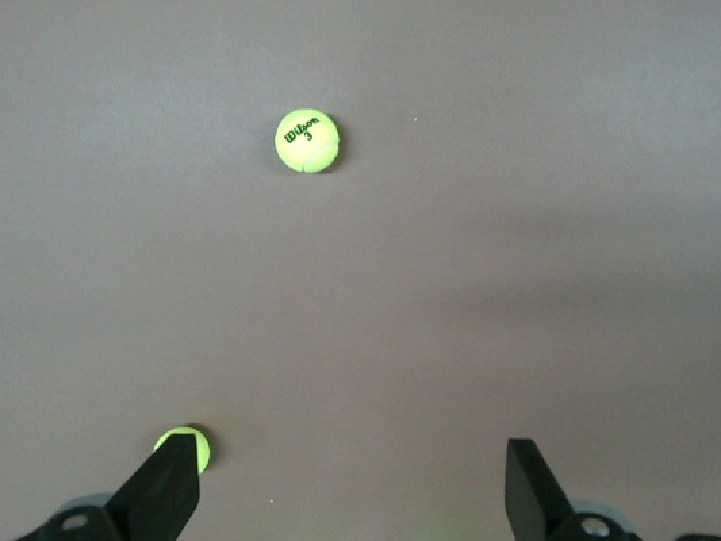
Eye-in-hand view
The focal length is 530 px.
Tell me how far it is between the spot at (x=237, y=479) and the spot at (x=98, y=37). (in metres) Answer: Measured in 3D, the distance from the spot at (x=237, y=479) to the spot at (x=98, y=37) is 0.571 m.
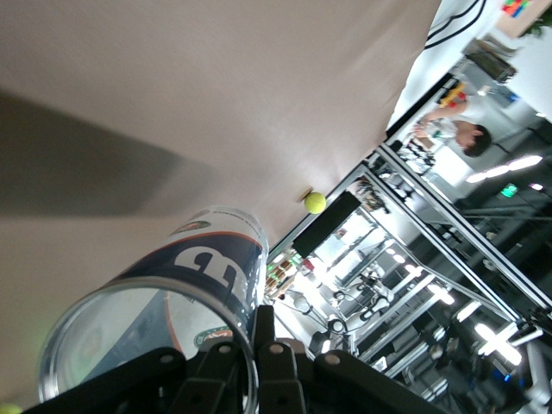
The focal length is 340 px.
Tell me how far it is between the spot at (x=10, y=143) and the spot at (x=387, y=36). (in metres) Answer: Measured in 3D, the distance from the spot at (x=10, y=143) to the spot at (x=387, y=36) is 0.444 m.
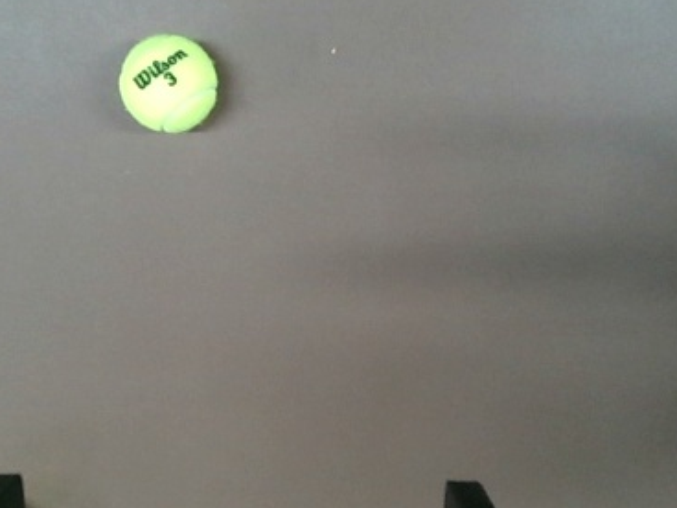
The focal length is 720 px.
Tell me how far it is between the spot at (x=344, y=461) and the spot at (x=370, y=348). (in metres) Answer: Measured in 3D, the distance from the spot at (x=344, y=461) to the spot at (x=370, y=348) is 0.107 m.
